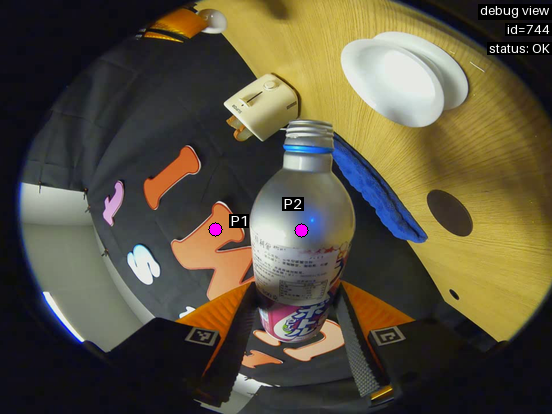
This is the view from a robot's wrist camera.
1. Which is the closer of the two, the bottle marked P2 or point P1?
the bottle marked P2
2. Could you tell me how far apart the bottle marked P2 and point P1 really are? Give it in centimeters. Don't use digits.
fifty-one centimetres
